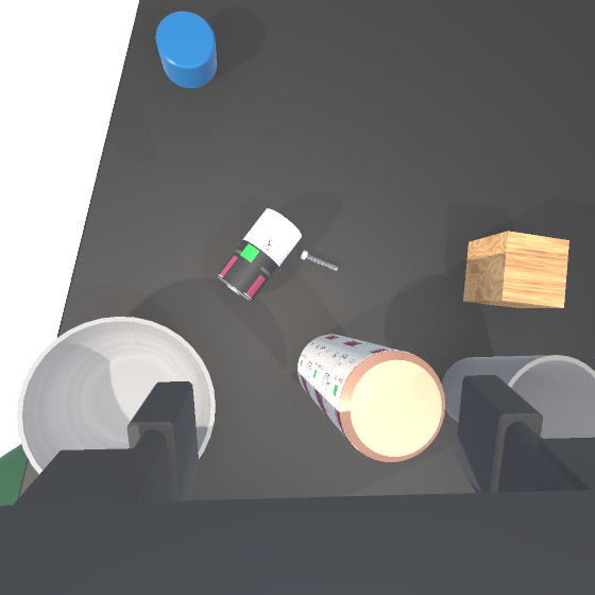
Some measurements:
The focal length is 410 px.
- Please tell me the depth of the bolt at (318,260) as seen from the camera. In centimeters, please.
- 32.2 cm.
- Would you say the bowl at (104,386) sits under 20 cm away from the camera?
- Nope.
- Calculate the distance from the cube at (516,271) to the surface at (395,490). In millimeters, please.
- 193 mm.
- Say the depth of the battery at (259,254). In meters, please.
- 0.286 m.
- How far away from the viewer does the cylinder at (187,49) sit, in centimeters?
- 28.6 cm.
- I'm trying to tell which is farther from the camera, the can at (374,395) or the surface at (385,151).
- The surface at (385,151).
